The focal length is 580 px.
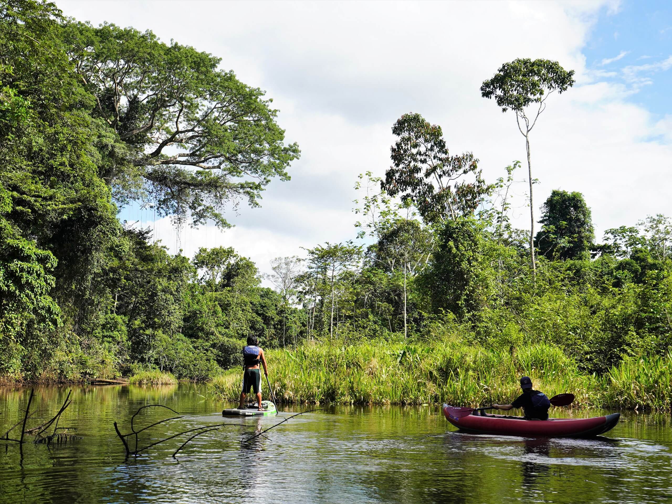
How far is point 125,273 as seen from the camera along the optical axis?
35.6m

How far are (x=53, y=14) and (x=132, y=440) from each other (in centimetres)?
1813

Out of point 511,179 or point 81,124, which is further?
point 511,179

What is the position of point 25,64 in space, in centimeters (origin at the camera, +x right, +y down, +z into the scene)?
(-1162, -704, 2180)

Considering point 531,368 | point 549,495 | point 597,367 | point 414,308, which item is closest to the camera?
point 549,495

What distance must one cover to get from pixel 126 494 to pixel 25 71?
69.7 ft

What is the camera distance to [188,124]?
32625 millimetres

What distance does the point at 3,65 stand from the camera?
64.8ft

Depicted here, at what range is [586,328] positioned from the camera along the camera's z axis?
20125 mm

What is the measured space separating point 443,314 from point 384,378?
39.9 feet

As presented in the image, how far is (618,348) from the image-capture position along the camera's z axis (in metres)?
19.4

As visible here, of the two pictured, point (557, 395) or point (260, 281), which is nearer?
point (557, 395)

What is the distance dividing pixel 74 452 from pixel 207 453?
1885mm

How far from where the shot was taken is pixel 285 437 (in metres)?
9.90

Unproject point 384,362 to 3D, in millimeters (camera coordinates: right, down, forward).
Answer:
(1523, 3450, 18094)

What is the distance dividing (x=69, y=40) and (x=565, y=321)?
25.6 m

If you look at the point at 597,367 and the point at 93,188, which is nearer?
the point at 597,367

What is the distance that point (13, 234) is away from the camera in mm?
19547

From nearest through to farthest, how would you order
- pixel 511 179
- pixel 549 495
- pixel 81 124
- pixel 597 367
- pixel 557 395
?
pixel 549 495 < pixel 557 395 < pixel 597 367 < pixel 81 124 < pixel 511 179

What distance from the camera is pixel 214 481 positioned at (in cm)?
636

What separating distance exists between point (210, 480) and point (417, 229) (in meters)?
33.5

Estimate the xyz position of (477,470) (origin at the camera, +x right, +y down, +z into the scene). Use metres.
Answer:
(1.71, 2.65, 7.05)

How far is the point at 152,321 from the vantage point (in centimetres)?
4047
